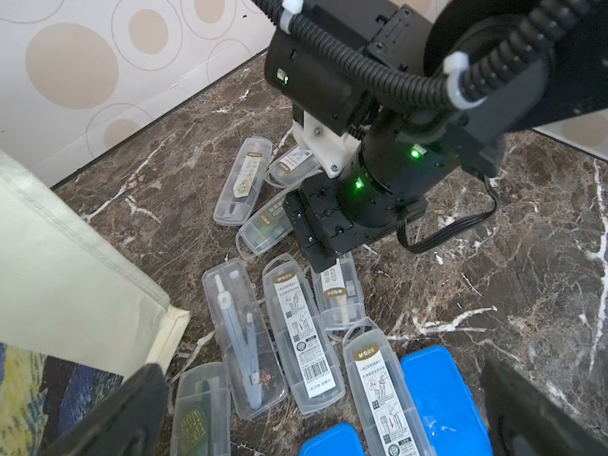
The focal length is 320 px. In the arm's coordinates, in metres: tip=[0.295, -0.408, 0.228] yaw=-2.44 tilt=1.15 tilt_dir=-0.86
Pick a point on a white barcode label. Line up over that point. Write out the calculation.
White barcode label: pixel (296, 314)
Where the gripper would land: (329, 438)
Gap right in the picture ≈ -0.031 m
Gap up in the picture ≈ 0.090 m
Picture right, in the arm's axes = (cos(yaw), sin(yaw)) = (cos(-2.44), sin(-2.44)) = (-0.764, -0.645)
Picture up, in the arm's axes = (-sin(yaw), cos(yaw)) = (0.645, -0.764)
Move = gap right · picture right + gap up · picture up = -0.031 · (-0.764, -0.645) + 0.090 · (0.645, -0.764) = (0.082, -0.049) m
New position = tip + move = (0.295, -0.408) + (0.082, -0.049) = (0.377, -0.457) m
Distance to move = √(0.082² + (-0.049)²) = 0.096 m
Lined up to begin with (within 0.02 m)? 0.096 ≥ 0.02, so no
